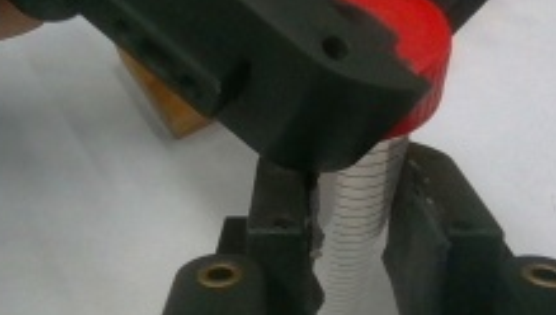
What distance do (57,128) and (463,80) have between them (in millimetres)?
202

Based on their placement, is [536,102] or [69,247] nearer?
[69,247]

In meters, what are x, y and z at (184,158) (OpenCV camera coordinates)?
(-0.043, 0.001, 0.255)

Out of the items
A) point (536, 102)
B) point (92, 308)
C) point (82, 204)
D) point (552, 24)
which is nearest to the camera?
point (92, 308)

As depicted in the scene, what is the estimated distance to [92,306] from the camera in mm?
212

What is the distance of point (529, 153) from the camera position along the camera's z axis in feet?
0.809

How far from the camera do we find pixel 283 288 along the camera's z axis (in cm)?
7.6

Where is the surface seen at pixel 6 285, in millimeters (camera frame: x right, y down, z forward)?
(-106, 50, 218)

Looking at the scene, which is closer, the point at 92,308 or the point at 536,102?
the point at 92,308

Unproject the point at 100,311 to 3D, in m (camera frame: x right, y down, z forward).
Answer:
(-0.067, 0.058, 0.210)

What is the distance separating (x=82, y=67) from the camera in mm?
296

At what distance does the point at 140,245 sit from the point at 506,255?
0.581ft

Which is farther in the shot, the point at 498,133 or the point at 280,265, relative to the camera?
the point at 498,133

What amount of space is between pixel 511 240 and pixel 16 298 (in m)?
0.196

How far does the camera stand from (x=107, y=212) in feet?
0.781

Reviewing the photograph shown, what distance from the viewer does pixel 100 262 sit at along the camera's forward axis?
0.223 meters

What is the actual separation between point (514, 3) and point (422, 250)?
0.278 meters

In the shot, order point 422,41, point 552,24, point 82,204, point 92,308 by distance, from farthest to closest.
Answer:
point 552,24 > point 82,204 > point 92,308 > point 422,41

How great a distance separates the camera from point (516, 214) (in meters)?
0.228

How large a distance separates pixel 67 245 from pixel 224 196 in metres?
0.067

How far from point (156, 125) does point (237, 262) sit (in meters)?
0.204

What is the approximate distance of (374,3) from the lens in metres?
0.064

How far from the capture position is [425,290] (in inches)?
3.14
